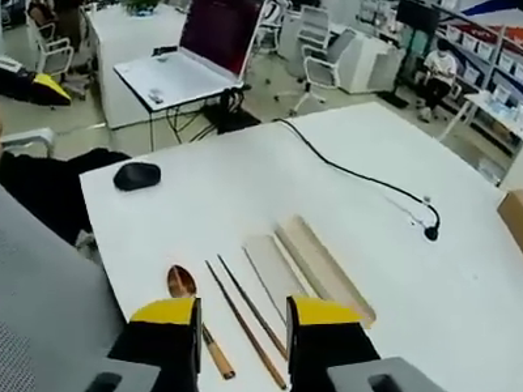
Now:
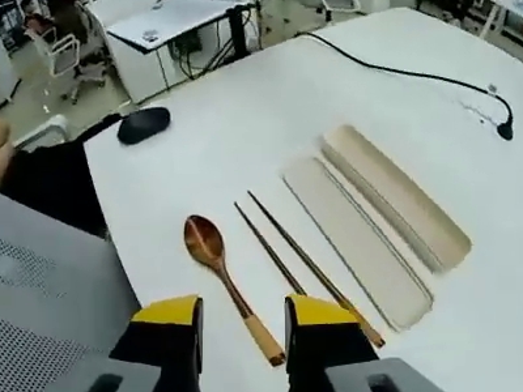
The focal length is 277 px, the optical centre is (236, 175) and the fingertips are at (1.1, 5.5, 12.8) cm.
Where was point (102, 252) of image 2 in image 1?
[96, 276]
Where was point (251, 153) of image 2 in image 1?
[223, 223]
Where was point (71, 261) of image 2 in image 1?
[76, 281]
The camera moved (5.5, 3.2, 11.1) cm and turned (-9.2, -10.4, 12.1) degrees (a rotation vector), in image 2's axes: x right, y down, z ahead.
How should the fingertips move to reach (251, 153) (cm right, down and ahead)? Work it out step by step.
Same point in image 1: (223, 223)
Lens distortion: small
Corrected for the turn = (223, 223) rotated by (9.2, 10.4, -12.1) degrees = (279, 175)
Shift in x = 279 - 251 = 28 px
Pixels from centre = 279 - 236 = 43 px
Depth = (focal length × move right - pixels from centre × move ahead) / shift = (277 × 5.5 - 43 × 11.1) / 28 = (1523.5 - 477.3) / 28 = 1046.2 / 28 = 37.4 cm
Right of the camera = (x - centre x) × depth / focal length = (251 - 236) × 37.4 / 277 = 2.0 cm
Down from the camera = (y - centre y) × depth / focal length = (153 - 175) × 37.4 / 277 = -3.0 cm
From the fingertips = (right, down, depth) - fingertips = (2.0, -3.0, 37.4) - (1.1, 5.5, 12.8) = (0.9, -8.5, 24.6) cm
Between the fingers? no
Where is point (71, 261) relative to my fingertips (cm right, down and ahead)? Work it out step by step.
Same point in image 1: (76, 281)
Lens distortion: significant, but it mostly cancels in the depth
Corrected for the turn = (76, 281) rotated by (9.2, 10.4, -12.1) degrees = (161, 249)
Shift in x = 161 - 71 = 90 px
Pixels from centre = 161 - 236 = -75 px
Depth = (focal length × move right - pixels from centre × move ahead) / shift = (277 × 5.5 - (-75) × 11.1) / 90 = (1523.5 - (-832.5)) / 90 = 2356 / 90 = 26.2 cm
Right of the camera ≈ -18.7 cm
Down from the camera ≈ 9.8 cm
From the fingertips = (right, down, depth) - fingertips = (-18.7, 9.8, 26.2) - (1.1, 5.5, 12.8) = (-19.8, 4.3, 13.4) cm
Between the fingers? no
